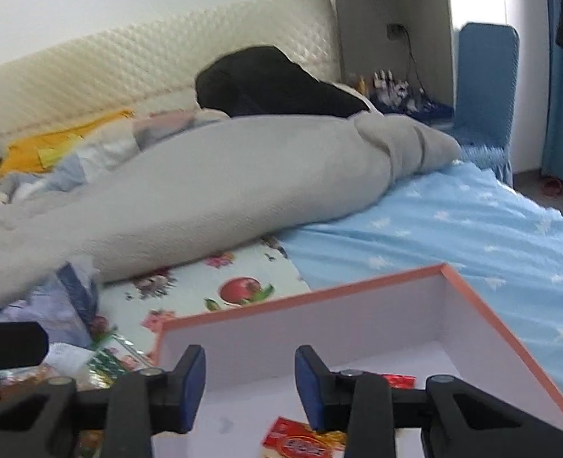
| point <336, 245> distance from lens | 28.6 in |
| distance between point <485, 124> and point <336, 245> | 51.5 in |
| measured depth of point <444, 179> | 36.9 in |
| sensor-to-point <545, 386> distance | 10.8 in |
